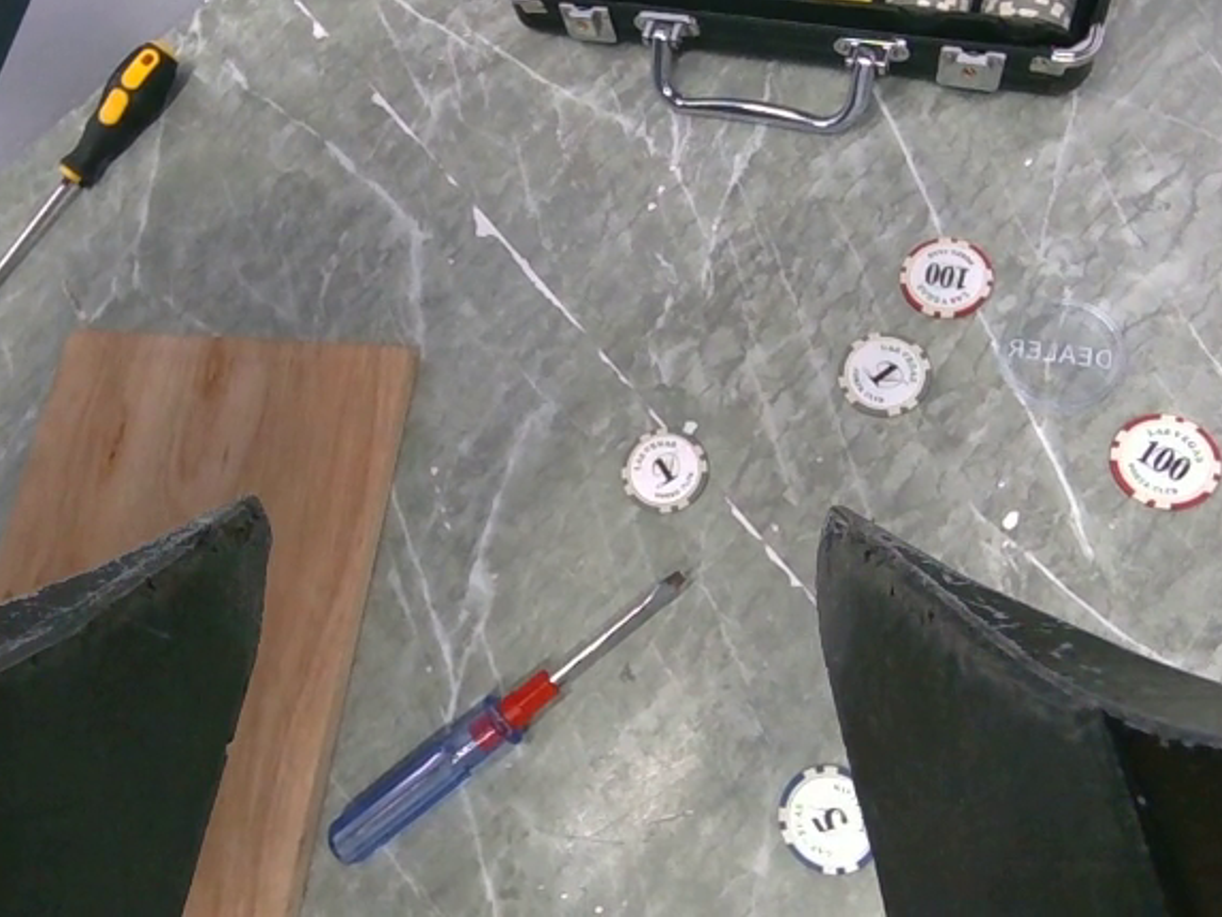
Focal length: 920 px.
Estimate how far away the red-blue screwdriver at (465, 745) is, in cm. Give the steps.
Real size ~ 19.3 cm
Opposite edges: (332, 848), (684, 578)
Apparent size = sqrt((684 - 332)**2 + (848 - 578)**2) = 444 px
Depth = focal length * real size / apparent size = 920 * 19.3 / 444 = 40.0 cm
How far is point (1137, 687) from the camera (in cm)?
7.7
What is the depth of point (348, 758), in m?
0.424
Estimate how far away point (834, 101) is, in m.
0.465
